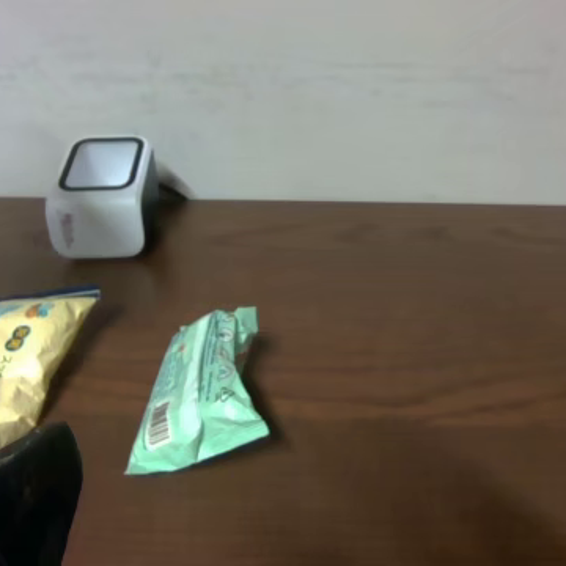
**fingertips to the green packet seen at 203,422, forward component along the gripper's pointing direction only? Answer in a sentence.**
The axial distance from the jaws to the green packet seen at 203,422 is 149 mm.

**how much to nudge the hand left or right for the green packet seen at 203,422
Answer in a sentence.**
The lateral shift required before the jaws line up with the green packet seen at 203,422 is 70 mm left.

